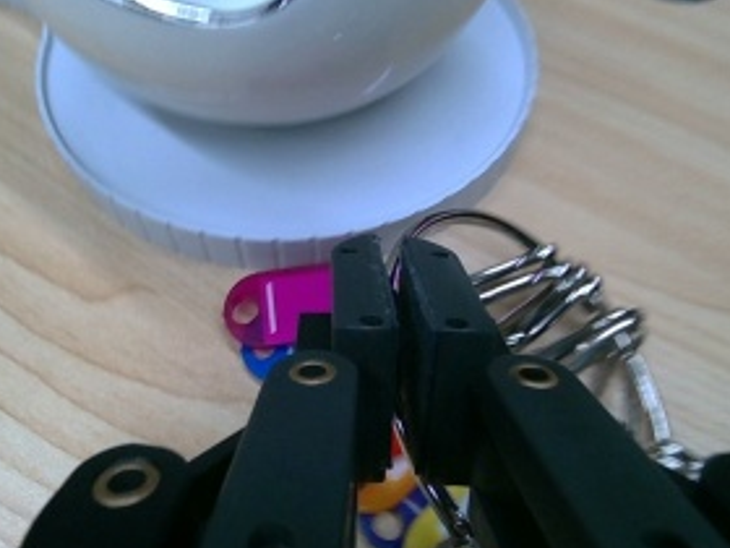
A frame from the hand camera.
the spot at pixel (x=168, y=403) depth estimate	5.6 inches
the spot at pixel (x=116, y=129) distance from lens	6.7 inches
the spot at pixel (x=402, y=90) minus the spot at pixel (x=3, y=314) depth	1.2 inches
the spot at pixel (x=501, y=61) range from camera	7.6 inches
